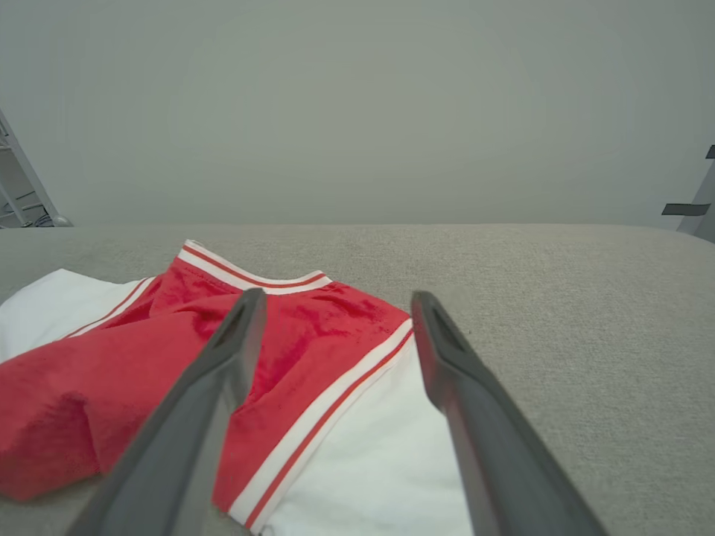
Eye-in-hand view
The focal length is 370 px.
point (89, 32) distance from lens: 50 cm.
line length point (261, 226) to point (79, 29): 44 cm.
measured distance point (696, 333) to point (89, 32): 80 cm.
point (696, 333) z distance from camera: 28 cm.
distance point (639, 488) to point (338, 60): 53 cm.
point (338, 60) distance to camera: 50 cm.
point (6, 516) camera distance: 17 cm.
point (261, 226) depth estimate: 44 cm.
